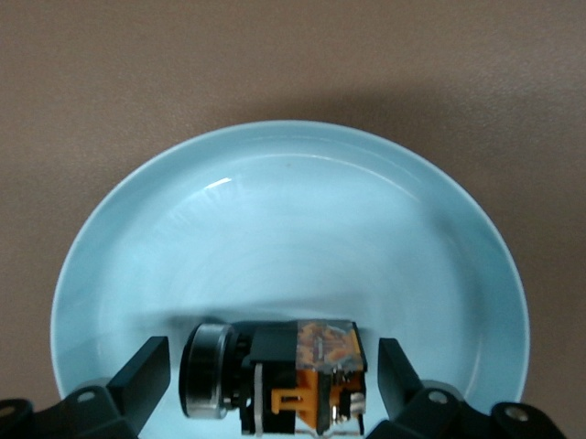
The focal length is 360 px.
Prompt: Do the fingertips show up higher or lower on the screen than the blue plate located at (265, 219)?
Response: Lower

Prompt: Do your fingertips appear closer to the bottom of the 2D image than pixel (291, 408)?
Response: No

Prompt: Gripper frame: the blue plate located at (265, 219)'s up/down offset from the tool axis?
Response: 66 mm up

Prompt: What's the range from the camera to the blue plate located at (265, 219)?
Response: About 139 mm

